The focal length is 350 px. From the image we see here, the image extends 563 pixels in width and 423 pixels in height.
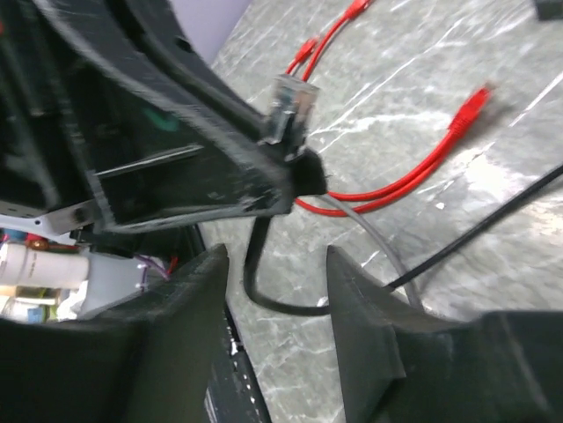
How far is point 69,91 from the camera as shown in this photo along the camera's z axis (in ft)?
0.399

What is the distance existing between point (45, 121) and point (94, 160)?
0.079 ft

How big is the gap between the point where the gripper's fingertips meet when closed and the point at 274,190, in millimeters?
51

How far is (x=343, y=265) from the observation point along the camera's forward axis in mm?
115

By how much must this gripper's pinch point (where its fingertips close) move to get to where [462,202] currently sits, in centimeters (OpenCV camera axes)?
(14.0, -2.4, 11.8)

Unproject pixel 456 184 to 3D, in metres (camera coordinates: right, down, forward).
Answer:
(0.134, -0.020, 0.274)

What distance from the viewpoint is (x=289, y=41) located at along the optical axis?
48.4 centimetres

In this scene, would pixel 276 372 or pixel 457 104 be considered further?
pixel 276 372

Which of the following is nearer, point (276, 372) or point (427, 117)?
point (427, 117)

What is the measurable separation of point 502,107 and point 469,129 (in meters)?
0.027

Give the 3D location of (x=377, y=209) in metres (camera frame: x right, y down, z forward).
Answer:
(0.082, 0.000, 0.317)

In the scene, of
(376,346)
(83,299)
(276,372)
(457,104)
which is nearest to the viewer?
(376,346)

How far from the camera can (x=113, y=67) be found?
0.111 m

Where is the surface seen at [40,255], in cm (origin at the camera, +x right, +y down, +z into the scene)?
(-52.0, 9.5, 72.1)

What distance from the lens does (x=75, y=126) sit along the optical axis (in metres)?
0.125

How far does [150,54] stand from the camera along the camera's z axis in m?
0.125

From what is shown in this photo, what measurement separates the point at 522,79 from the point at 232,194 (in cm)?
26.1

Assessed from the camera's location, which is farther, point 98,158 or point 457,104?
point 457,104

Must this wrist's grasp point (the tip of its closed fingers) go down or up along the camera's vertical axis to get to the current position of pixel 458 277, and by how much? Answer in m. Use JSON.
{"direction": "down", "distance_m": 0.031}

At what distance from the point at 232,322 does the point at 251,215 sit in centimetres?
33.6

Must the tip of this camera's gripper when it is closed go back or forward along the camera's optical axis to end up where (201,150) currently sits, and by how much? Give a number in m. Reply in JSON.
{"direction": "back", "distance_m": 0.034}

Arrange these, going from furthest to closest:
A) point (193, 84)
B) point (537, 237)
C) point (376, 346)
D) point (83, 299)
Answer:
point (83, 299) → point (537, 237) → point (193, 84) → point (376, 346)

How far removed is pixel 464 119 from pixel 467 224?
0.080 m

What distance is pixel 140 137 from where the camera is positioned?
13.1 centimetres

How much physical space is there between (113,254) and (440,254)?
39.0 cm

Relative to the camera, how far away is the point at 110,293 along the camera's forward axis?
0.669 metres

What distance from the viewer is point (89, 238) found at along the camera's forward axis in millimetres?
414
